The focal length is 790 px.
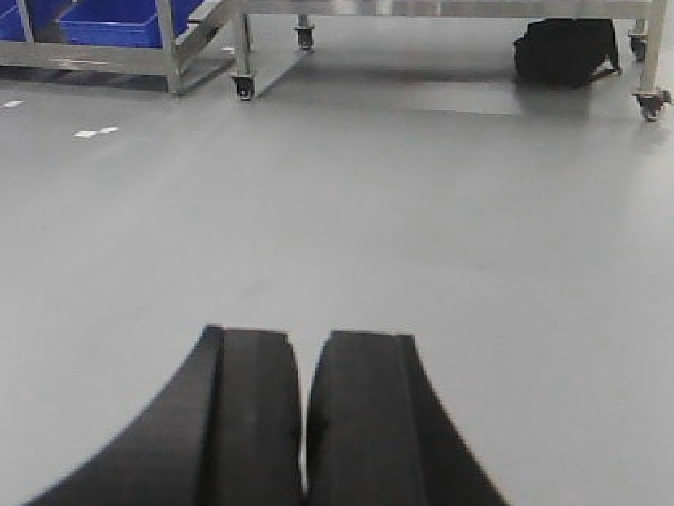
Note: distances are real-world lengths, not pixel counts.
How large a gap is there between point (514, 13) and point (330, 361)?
8.709 ft

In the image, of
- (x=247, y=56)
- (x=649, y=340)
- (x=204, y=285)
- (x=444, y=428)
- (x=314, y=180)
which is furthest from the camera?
(x=247, y=56)

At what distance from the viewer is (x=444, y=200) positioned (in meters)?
2.129

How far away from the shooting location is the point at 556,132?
98.60 inches

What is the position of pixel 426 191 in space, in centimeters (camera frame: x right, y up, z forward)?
(24.3, 17.0, 217.9)

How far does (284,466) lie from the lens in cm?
9.2

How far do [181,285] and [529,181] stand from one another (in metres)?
1.020

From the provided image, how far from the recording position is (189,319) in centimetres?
168.3

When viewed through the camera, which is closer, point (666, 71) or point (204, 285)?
point (204, 285)

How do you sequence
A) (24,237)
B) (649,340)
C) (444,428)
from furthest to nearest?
1. (24,237)
2. (649,340)
3. (444,428)

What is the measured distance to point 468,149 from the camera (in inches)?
95.29

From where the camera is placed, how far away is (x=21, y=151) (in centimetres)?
250.7

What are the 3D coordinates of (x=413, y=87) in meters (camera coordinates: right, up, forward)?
(0.280, 0.611, 2.905)

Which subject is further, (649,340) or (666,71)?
(666,71)

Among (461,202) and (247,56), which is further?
(247,56)

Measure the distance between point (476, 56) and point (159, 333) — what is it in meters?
2.028

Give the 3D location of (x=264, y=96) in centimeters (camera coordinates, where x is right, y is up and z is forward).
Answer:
(-26.8, 57.7, 287.6)

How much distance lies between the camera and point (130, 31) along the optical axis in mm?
2842

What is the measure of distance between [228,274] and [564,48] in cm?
167.2

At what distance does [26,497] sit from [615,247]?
1379 mm

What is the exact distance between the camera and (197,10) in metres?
3.396

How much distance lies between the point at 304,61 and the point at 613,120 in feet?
4.126

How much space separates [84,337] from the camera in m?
1.639
